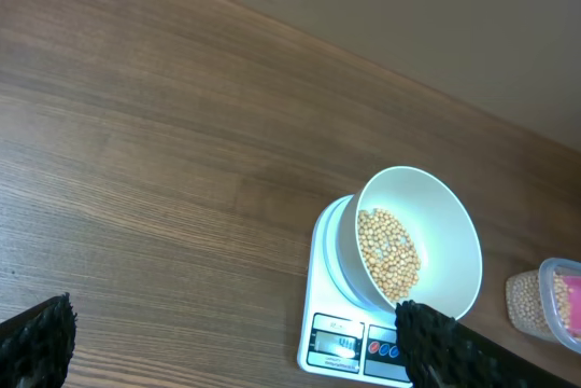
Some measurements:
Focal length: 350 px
Left or right: where is the bowl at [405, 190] relative to the jaws?
Right!
For alignment with the small white scale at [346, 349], how much vertical motion in the tool frame does the gripper need (m)?
A correction of 0.252 m down.
How far ahead of the fingertips, along the gripper's axis, is the small white scale (m)?
The small white scale is 0.201 m ahead.
sideways offset the small white scale vs gripper
Measure in m.
From here, 0.114 m to the right.
How far ahead, along the approach direction, is the bowl from the gripper fingers (m)?
0.306 m ahead.
